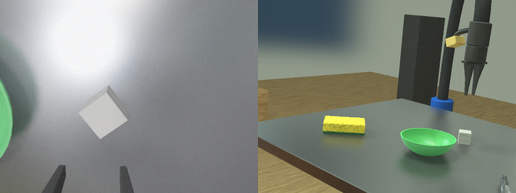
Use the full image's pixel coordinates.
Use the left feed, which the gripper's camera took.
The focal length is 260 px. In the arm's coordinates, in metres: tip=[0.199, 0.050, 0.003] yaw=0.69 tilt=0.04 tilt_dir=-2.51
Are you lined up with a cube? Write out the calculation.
Cube: at (104, 112)
Where the gripper would land: (106, 112)
Gap right in the image ≈ -0.001 m
Gap up in the image ≈ 0.000 m
Image right, in the arm's axes = (cos(yaw), sin(yaw)) = (cos(0.69), sin(0.69)) = (0.771, 0.637)
Image up, in the arm's axes = (-sin(yaw), cos(yaw)) = (-0.637, 0.771)
Move = gap right * image right + gap up * image up = -0.001 * (0.771, 0.637) + 0.000 * (-0.637, 0.771) = (-0.001, -0.001) m
Goal = tip + move = (0.199, 0.050) + (-0.001, -0.001) = (0.198, 0.049) m
Length of the move = sqrt((-0.001)^2 + (-0.001)^2) = 0.001 m
Lined up (within 0.02 m)? 0.001 < 0.02, so yes
